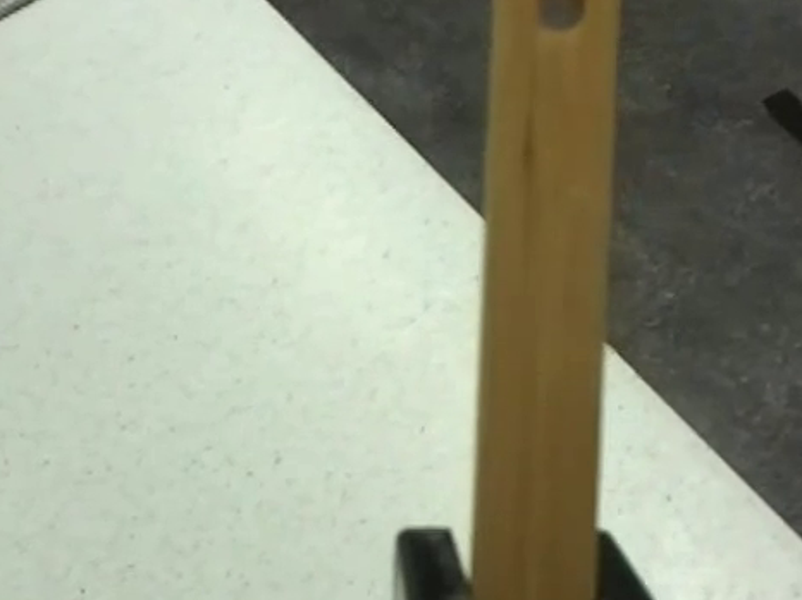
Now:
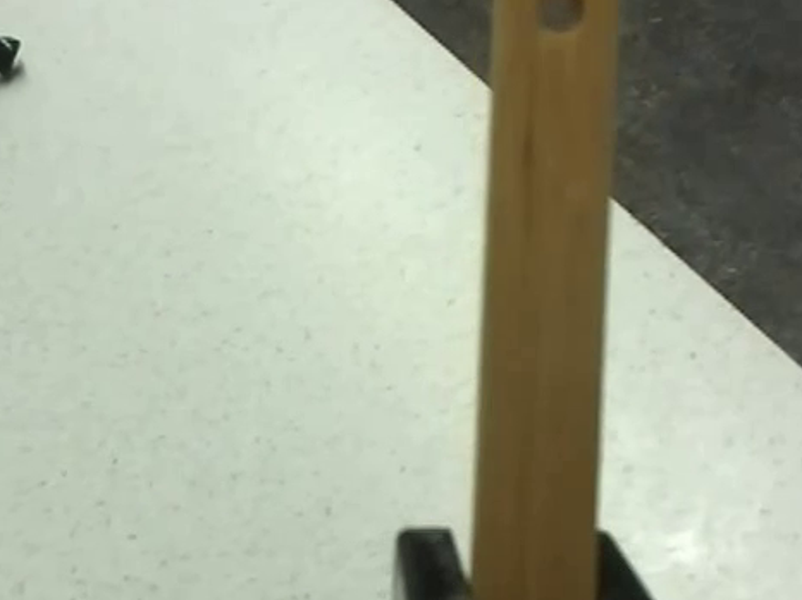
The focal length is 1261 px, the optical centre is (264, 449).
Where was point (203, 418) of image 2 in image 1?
[173, 546]
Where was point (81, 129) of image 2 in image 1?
[37, 217]
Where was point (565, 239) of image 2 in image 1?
moved
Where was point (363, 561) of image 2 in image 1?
out of view
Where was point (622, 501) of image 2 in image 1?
out of view
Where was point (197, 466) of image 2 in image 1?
out of view
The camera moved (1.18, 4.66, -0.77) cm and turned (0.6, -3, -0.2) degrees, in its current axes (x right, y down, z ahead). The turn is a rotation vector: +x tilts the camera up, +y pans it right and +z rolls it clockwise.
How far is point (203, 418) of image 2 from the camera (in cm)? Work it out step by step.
Match in image 1: (173, 546)
Lens distortion: small
Corrected for the turn = (173, 546) rotated by (-0.6, 3, 0.2) degrees = (239, 559)
Parallax in y = 559 − 418 = 141 px
Pixels from centre = 559 − 449 = 110 px
Depth = (focal length × move down − pixels from centre × move ahead) / parallax = (1261 × 4.66 − 110 × (-0.77)) / 141 = (5876.26 − (-84.7)) / 141 = 5960.96 / 141 = 42.3 cm
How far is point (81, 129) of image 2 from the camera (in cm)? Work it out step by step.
Match in image 1: (37, 217)
Lens distortion: small
Corrected for the turn = (37, 217) rotated by (-0.6, 3, 0.2) degrees = (106, 232)
Parallax in y = 232 − 129 = 103 px
Pixels from centre = 232 − 449 = -217 px
Depth = (focal length × move down − pixels from centre × move ahead) / parallax = (1261 × 4.66 − (-217) × (-0.77)) / 103 = (5876.26 − 167.09) / 103 = 5709.17 / 103 = 55.4 cm
